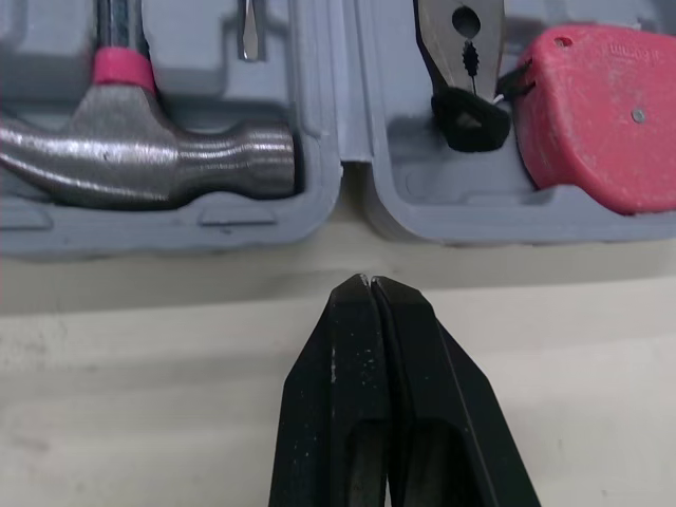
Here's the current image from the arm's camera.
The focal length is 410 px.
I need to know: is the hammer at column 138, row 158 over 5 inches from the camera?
Nope
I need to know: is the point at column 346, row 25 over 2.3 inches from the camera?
Yep
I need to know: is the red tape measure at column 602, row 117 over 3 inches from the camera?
Yep
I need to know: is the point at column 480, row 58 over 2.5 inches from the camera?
Yep
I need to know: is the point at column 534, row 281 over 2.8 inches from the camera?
Yep
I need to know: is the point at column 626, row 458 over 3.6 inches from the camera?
Yep
